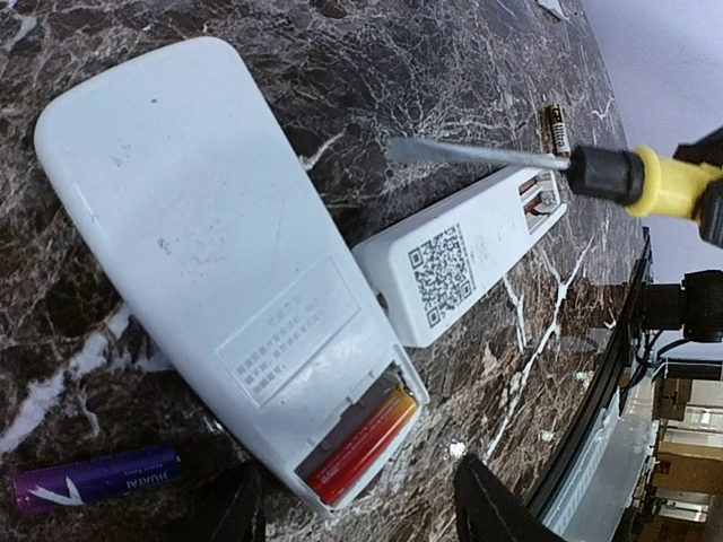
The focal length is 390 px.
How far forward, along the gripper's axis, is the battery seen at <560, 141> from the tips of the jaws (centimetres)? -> Still 19.5 centimetres.
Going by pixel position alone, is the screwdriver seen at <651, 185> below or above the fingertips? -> The screwdriver seen at <651, 185> appears above the fingertips in the shot.
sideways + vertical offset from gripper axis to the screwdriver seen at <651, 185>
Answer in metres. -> It's 0.072 metres to the right and 0.076 metres up in the gripper's frame.
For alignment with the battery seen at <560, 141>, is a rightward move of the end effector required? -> Yes
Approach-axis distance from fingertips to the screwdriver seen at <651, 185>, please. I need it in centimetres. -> 1.5 centimetres.
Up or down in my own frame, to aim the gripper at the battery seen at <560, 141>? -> For pointing at the battery seen at <560, 141>, the required vertical shift in the tool frame is up.
